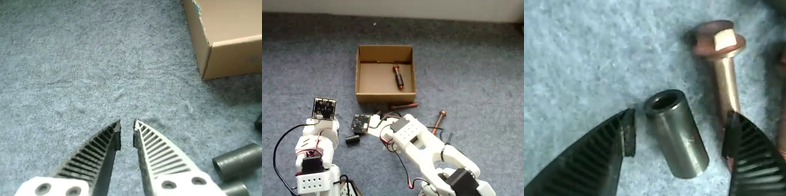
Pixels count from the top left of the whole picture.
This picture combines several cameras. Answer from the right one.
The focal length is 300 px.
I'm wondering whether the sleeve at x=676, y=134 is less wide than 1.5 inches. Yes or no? yes
